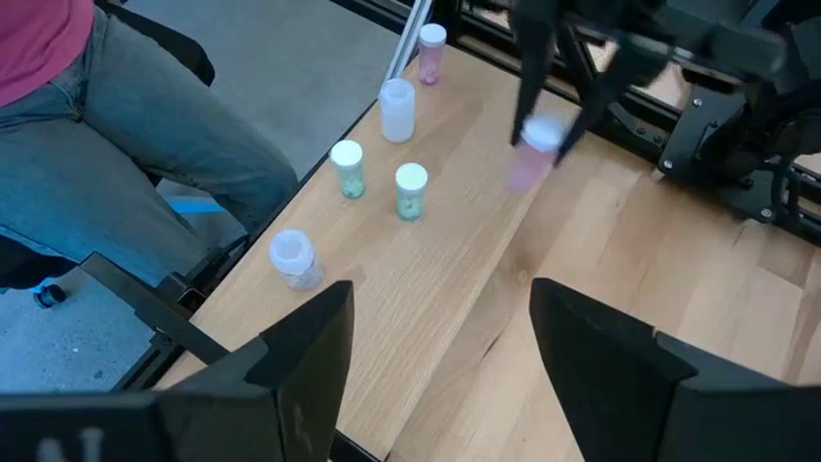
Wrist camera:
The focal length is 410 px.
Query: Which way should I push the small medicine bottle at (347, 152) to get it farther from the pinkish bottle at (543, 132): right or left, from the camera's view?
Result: left
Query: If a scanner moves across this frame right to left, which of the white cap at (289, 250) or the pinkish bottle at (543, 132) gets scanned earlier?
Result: the pinkish bottle
